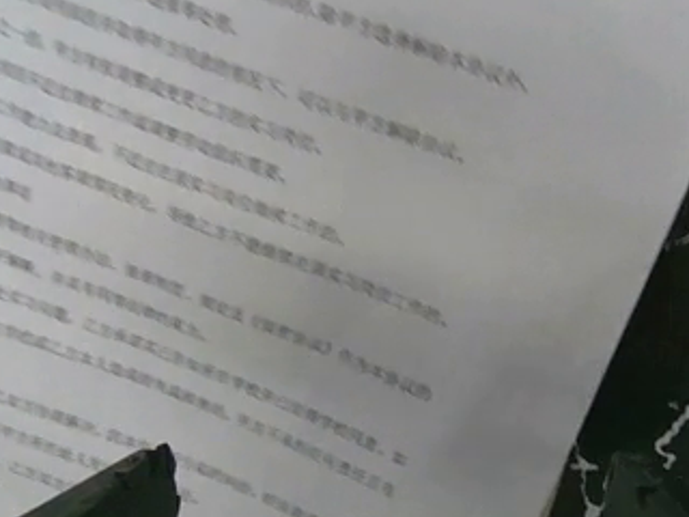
How far is the spot at [72, 322] to the spot at [470, 393], in m?
0.093 metres
Quick one: depth of the spot at [121, 427], in m?
0.222 metres
Of the spot at [470, 393] and the spot at [41, 378], which lies nearer to the camera?
the spot at [470, 393]
How far away does the spot at [588, 481] sit from the point where this was shot, in m?
0.192 metres
What's the camera's distance to the spot at [188, 117], in m?
0.198 metres
Is the spot at [147, 397] at less than 0.1 metres from the camera?
no
More than 0.11 metres between the camera and the spot at [72, 322]?
yes
